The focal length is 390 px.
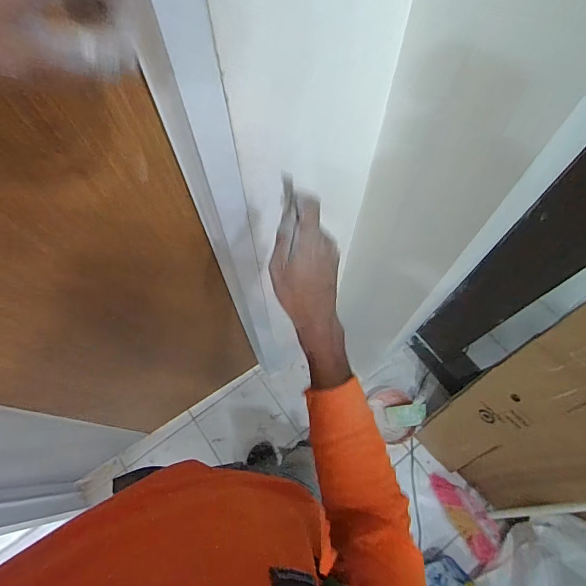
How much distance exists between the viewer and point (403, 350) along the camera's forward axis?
1.483 meters

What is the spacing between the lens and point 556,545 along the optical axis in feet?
3.371

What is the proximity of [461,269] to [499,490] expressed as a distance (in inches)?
32.31

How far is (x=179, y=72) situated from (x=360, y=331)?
93.4 cm

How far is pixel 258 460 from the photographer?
138.9 cm

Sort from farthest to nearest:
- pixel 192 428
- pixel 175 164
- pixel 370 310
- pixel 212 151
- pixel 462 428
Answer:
pixel 192 428 → pixel 462 428 → pixel 370 310 → pixel 175 164 → pixel 212 151

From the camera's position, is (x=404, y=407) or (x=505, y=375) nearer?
(x=505, y=375)

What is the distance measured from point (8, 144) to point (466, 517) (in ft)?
4.836

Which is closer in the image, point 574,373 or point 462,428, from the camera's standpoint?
point 574,373

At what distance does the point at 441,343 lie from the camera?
1.332m

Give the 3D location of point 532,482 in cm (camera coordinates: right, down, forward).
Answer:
(71.7, 56.6, 115.3)

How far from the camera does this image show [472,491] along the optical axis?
1331 mm

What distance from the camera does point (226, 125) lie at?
421 millimetres

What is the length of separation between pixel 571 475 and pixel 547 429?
0.149 metres

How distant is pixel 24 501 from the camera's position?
102.0 cm

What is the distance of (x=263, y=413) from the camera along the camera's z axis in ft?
4.713

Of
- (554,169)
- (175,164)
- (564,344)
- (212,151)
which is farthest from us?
(564,344)

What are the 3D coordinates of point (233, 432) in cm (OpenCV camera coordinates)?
(-22.0, 51.3, 142.3)

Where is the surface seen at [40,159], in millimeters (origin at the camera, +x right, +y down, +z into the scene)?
(-261, -138, 399)

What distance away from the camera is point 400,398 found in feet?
4.672

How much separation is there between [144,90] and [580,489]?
1321mm

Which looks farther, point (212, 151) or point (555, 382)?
point (555, 382)

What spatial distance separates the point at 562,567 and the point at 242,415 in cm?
102.5
